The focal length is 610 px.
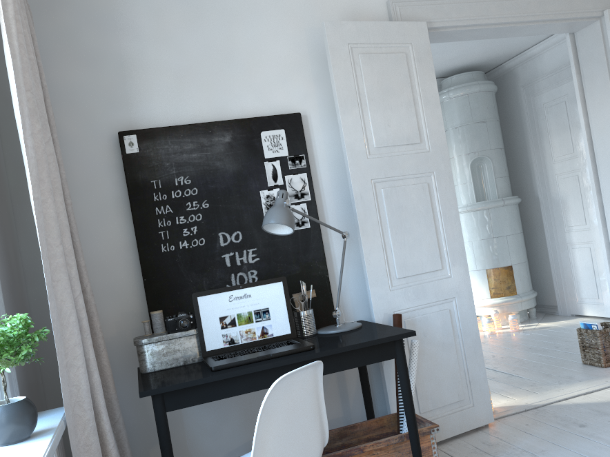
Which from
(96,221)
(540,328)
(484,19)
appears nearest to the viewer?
(96,221)

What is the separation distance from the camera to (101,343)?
8.81 feet

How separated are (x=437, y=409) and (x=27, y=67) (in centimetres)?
258

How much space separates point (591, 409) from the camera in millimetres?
3452

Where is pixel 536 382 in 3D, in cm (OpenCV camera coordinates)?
(159, 106, 416)

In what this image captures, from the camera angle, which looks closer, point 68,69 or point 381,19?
point 68,69

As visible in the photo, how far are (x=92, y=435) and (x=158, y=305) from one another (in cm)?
89

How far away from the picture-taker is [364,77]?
10.9ft

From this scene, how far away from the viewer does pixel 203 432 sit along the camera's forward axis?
3.10 m

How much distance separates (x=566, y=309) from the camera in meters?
6.40

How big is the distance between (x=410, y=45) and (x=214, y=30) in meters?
1.09

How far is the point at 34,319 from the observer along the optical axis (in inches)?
115

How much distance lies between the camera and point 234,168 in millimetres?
3183

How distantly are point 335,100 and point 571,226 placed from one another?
12.9 ft

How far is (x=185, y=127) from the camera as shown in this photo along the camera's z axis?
123 inches

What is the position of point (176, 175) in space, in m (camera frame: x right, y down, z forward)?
(-0.65, -0.27, 3.10)

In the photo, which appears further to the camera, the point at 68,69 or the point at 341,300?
the point at 341,300

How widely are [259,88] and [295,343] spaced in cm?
142

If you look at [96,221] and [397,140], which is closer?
[96,221]

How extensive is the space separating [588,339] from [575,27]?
7.10 ft

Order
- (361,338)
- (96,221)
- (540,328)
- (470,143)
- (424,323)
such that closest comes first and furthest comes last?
(361,338) < (96,221) < (424,323) < (540,328) < (470,143)

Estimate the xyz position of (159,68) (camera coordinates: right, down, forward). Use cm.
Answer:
(-75, -82, 317)

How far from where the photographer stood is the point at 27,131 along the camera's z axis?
84.0 inches
